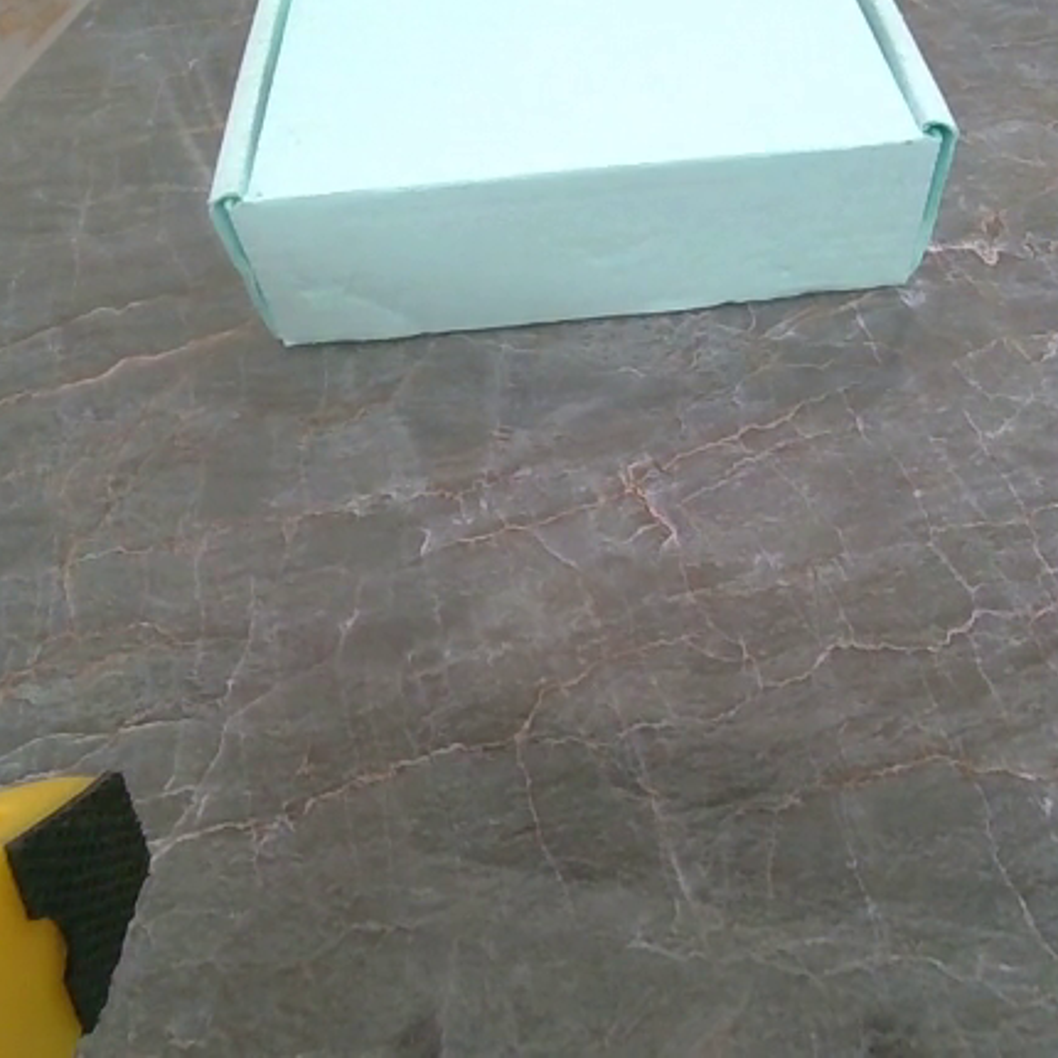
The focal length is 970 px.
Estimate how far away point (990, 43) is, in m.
0.29
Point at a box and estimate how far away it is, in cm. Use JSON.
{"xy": [692, 116], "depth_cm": 20.4}
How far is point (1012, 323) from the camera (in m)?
0.22
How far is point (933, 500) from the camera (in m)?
0.19
